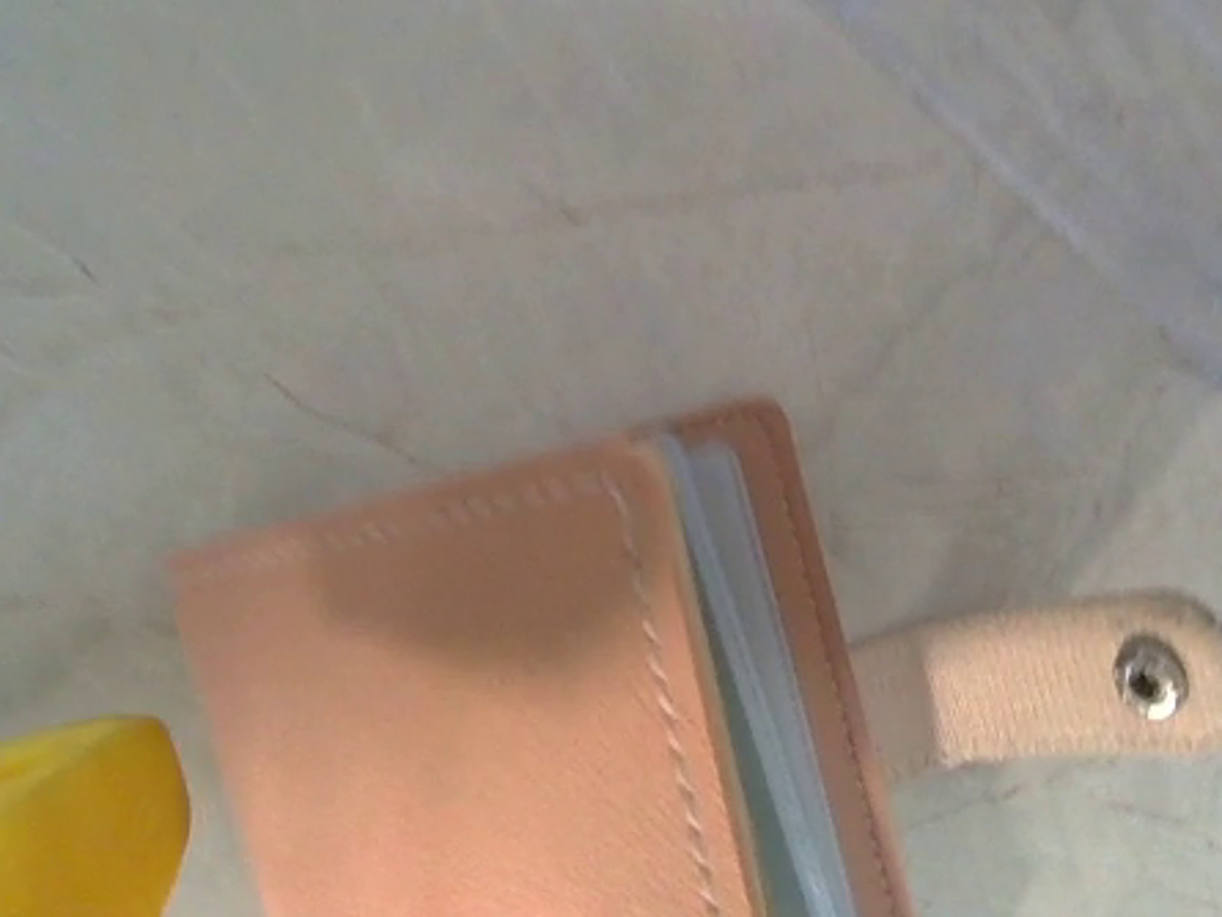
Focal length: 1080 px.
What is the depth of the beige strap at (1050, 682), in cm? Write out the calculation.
True size ≈ 2.0 cm
Edges: (1044, 608), (1057, 753)
Apparent size = √((1057 - 1044)² + (753 - 608)²) = 146 px
Depth = focal length · true size / apparent size = 1080 · 2.0 / 146 = 14.8 cm
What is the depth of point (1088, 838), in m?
0.174
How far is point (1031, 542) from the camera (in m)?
0.174
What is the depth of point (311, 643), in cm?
11.5
